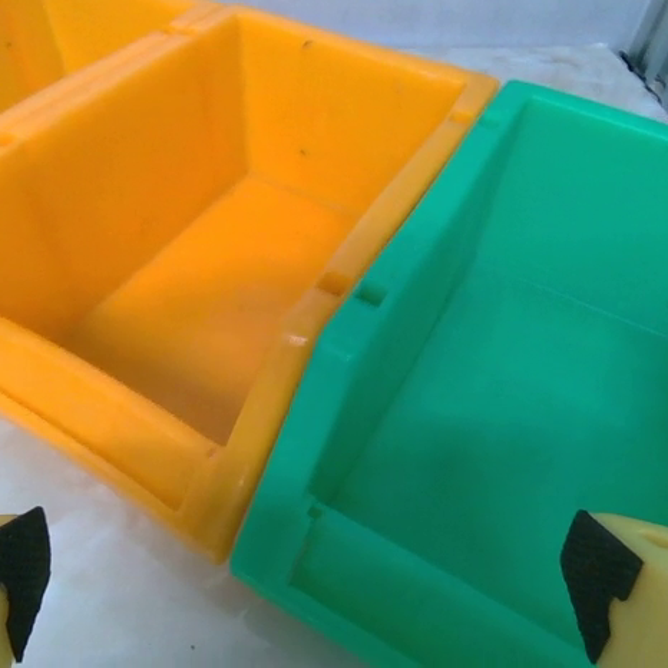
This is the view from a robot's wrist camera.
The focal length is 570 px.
Prompt: If the gripper moves 20 cm in the direction it points, is it still short of the green bin at [531, 396], or not?
Response: nope

Prompt: In this picture, the green bin at [531, 396] is left of the gripper or right?
Response: right

